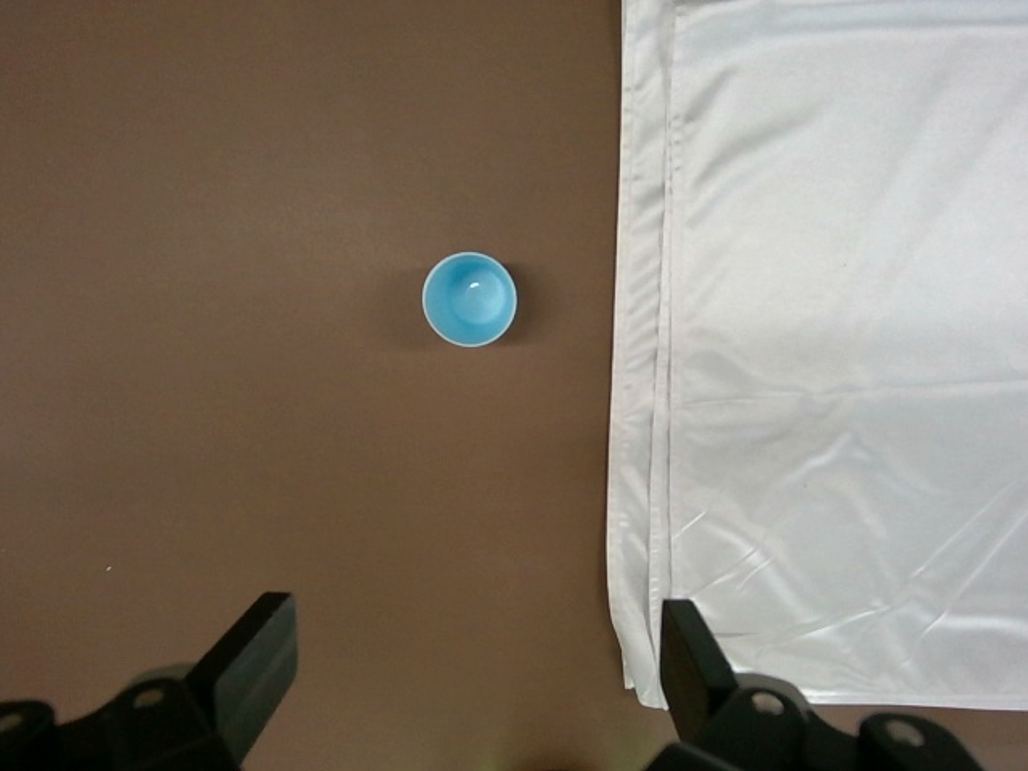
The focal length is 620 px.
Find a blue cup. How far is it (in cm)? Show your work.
Location: (469, 296)
Edges: (469, 252), (469, 346)
Span in the image = 346 - 252 = 94 px
True span ~ 8.0 cm
Distance from the camera = focal length * true span / span in the image = 620 * 8.0 / 94 = 52.8 cm
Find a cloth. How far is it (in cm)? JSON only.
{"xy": [819, 400], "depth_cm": 59.5}
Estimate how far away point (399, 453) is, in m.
0.614
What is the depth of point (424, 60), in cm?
54.9
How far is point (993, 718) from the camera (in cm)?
65.5
